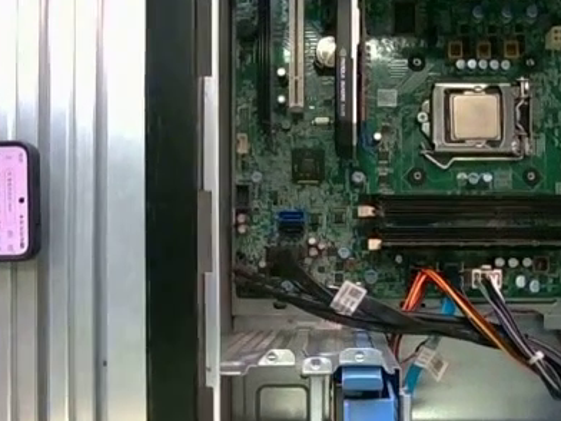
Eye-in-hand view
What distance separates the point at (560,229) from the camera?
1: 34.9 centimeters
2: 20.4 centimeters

1

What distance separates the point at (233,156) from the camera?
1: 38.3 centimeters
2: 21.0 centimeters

1

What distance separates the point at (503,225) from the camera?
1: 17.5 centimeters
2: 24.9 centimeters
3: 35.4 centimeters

3

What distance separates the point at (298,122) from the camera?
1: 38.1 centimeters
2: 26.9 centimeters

1

